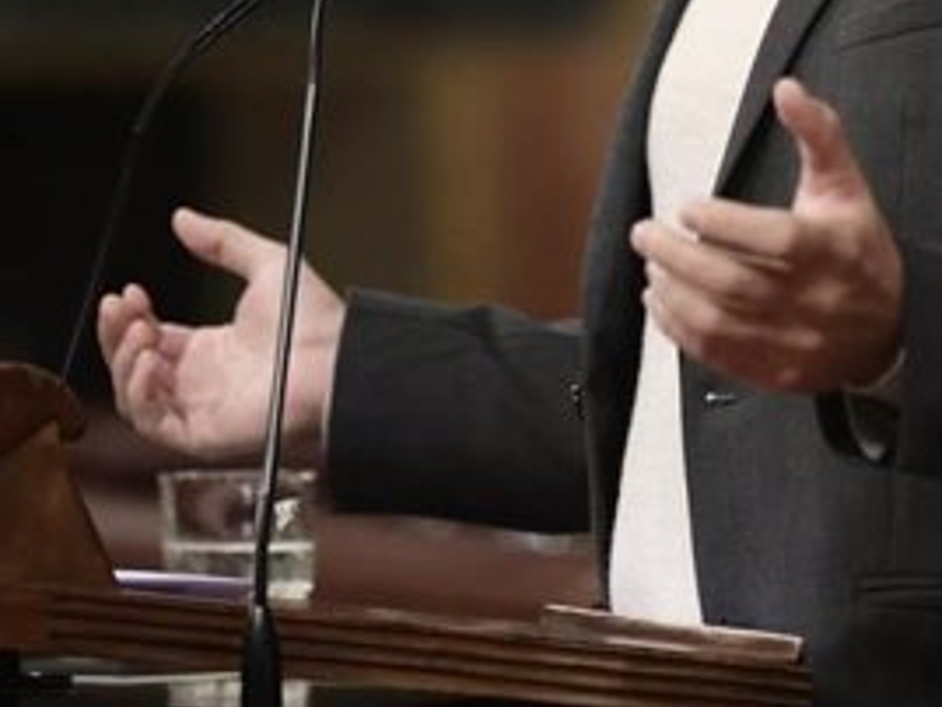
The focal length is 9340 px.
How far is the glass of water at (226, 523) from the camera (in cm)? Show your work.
Endpoints: (159, 535), (314, 535)
Actual size ≈ 6.9 cm
Size in pixels = 314 - 159 = 155 px
Depth = focal length * actual size / size in pixels = 9340 * 6.9 / 155 = 415.8 cm
